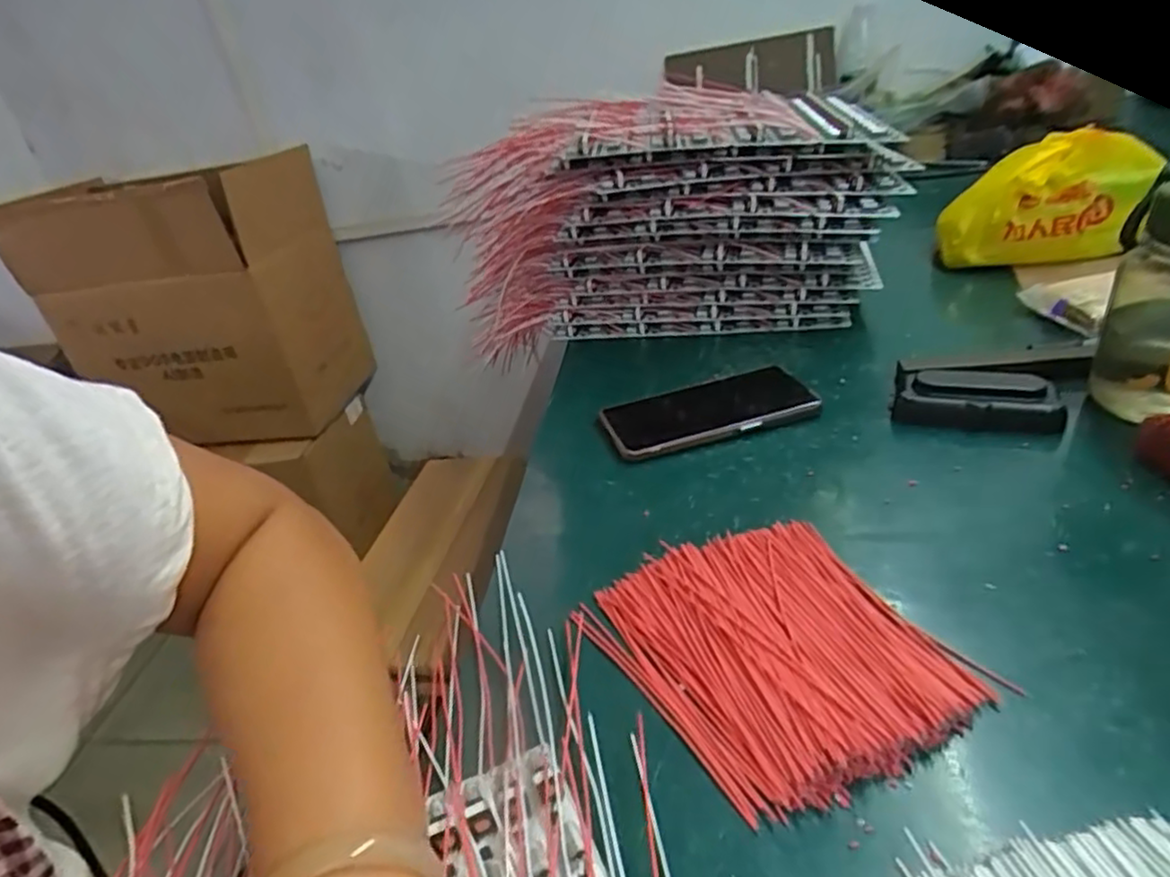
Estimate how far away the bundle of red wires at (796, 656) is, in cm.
34.1
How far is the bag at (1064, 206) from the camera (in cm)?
67.8
